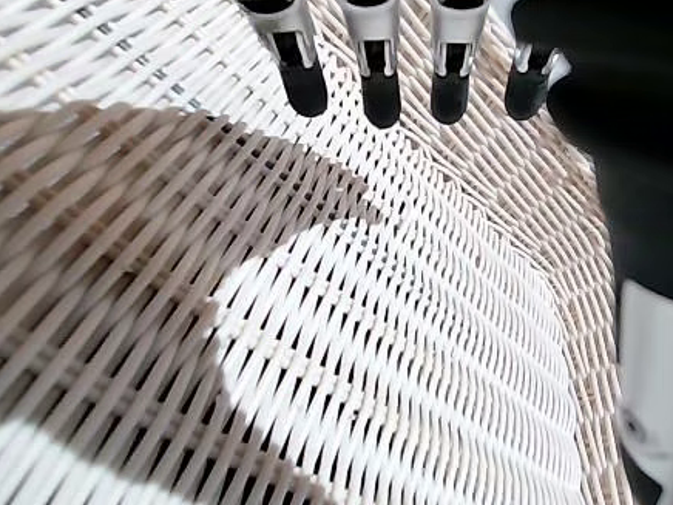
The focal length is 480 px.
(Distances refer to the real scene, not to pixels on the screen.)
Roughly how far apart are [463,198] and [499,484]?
135 millimetres

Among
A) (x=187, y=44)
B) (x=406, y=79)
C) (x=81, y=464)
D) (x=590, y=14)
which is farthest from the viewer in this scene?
(x=406, y=79)

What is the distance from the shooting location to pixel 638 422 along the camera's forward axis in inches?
2.91

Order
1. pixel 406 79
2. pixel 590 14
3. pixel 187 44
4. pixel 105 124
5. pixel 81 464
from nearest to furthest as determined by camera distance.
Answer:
pixel 590 14
pixel 81 464
pixel 105 124
pixel 187 44
pixel 406 79

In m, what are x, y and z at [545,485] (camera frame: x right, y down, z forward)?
(0.085, 0.095, 0.187)

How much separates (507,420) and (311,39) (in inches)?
6.23

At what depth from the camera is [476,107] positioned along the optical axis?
22.4cm

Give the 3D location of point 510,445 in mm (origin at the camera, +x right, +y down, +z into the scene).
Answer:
(68, 76, 183)

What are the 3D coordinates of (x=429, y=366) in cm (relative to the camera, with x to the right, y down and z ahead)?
(3.4, 4.1, 17.0)

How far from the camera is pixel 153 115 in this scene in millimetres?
135

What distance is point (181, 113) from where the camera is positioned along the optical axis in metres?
0.142

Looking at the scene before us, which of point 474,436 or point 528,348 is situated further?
point 528,348

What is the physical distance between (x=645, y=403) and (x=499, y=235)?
0.194 meters

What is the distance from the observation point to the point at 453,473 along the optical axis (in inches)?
6.11

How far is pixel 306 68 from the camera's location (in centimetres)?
11.8

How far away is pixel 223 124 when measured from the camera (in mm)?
151

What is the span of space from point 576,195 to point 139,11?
0.217m

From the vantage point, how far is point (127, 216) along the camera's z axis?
118 mm

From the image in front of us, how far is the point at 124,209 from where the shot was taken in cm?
11.8

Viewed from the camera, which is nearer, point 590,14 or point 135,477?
point 590,14

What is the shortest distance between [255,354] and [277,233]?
4.0 cm

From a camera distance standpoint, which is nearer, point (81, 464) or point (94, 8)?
point (81, 464)

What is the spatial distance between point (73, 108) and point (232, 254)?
0.163 ft
